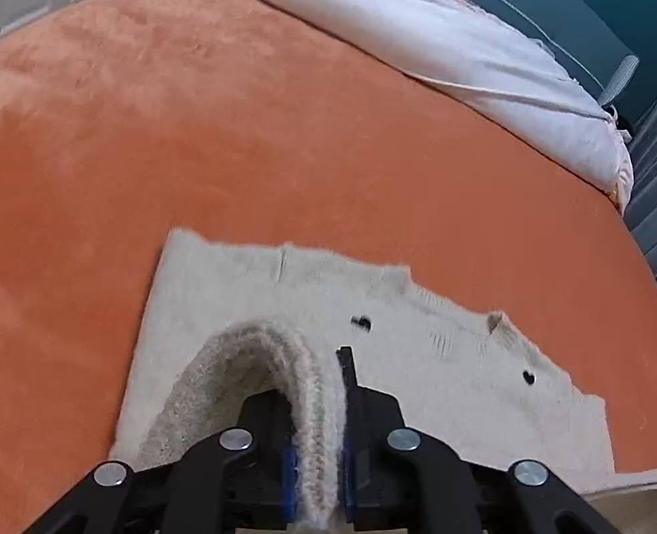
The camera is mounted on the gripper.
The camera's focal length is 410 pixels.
Need to know the nearer one: pixel (391, 142) or pixel (171, 132). Answer in a sentence.

Between pixel (391, 142) and pixel (171, 132), the one more in the foreground is pixel (171, 132).

Compute the depth of pixel (348, 303) in camera coordinates. Tell me briefly.

By my estimate, pixel (348, 303) is 13.8 in from the camera.

Which of these is closer to the viewer: pixel (246, 224) or pixel (492, 58)? Answer in a sentence.

Comparing pixel (246, 224) and pixel (492, 58), the smaller distance from the camera belongs to pixel (246, 224).

Pixel (311, 139): less than 30 in from camera? Answer yes or no.

yes

In the actual world, pixel (348, 303) is how far from pixel (391, 142)? Answer in a sentence.

Measured in 3D, the distance from pixel (348, 303) to pixel (391, 142) is 13.9 in.

Judging from the image, how far is pixel (492, 58) from pixel (98, 268)? Tell me briefly.

The estimated distance from pixel (98, 268) to pixel (492, 58) is 42.1 in.

